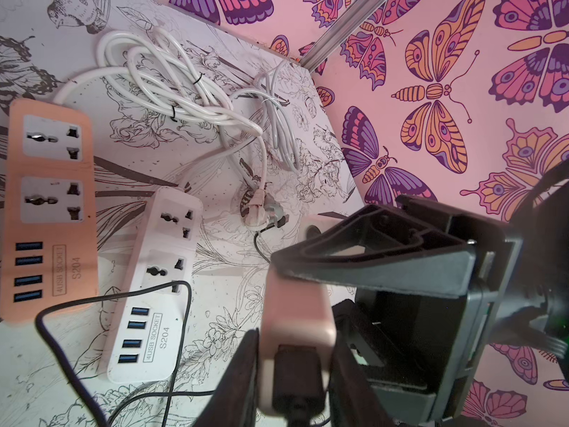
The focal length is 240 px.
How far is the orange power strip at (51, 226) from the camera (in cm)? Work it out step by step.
Physical span ≈ 15.2 cm
Opposite edges: (48, 306), (58, 106)
Apparent span = sqrt((58 - 48)^2 + (306 - 106)^2) = 200 px
Distance from the camera = focal length * physical span / apparent span = 240 * 15.2 / 200 = 18.2 cm
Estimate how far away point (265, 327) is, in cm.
8.0
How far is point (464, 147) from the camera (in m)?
0.526
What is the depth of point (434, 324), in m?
0.113
